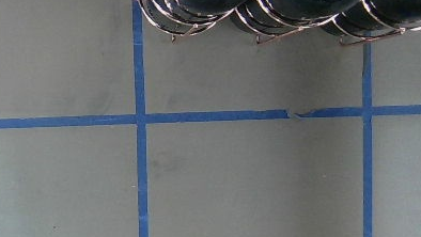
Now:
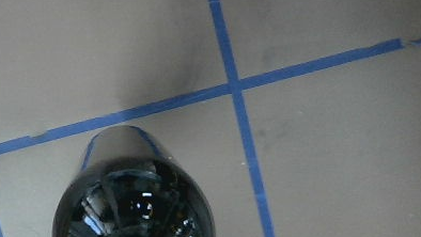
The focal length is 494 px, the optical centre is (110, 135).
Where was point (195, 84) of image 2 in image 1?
[107, 109]
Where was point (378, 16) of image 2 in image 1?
[272, 87]
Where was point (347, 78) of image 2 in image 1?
[236, 133]
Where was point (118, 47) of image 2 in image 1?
[48, 63]
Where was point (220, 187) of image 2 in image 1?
[110, 203]
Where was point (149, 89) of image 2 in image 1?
[67, 104]
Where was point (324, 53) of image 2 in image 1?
[221, 108]
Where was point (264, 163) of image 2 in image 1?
[152, 190]
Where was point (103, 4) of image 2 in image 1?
[43, 24]
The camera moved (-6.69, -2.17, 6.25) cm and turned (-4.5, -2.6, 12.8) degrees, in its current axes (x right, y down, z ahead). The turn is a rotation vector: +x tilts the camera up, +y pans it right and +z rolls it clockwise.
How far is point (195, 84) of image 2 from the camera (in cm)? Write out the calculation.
Match in image 1: (107, 109)
Lens distortion: small
Without the rotation = (107, 109) rotated by (4.5, 2.6, -12.8) degrees = (119, 69)
Parallax in x = 119 - 195 = -76 px
Pixels from centre = 119 - 110 = 9 px
Depth = (focal length * move right - pixels from centre * move ahead) / parallax = (494 * (-6.69) - 9 * 6.25) / (-76) = (-3304.86 - 56.25) / (-76) = -3361.11 / (-76) = 44.2 cm
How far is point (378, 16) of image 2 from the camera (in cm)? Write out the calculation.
Match in image 1: (272, 87)
Lens distortion: small
Without the rotation = (272, 87) rotated by (4.5, 2.6, -12.8) degrees = (280, 8)
Parallax in x = 280 - 378 = -98 px
Pixels from centre = 280 - 110 = 170 px
Depth = (focal length * move right - pixels from centre * move ahead) / parallax = (494 * (-6.69) - 170 * 6.25) / (-98) = (-3304.86 - 1062.5) / (-98) = -4367.36 / (-98) = 44.6 cm
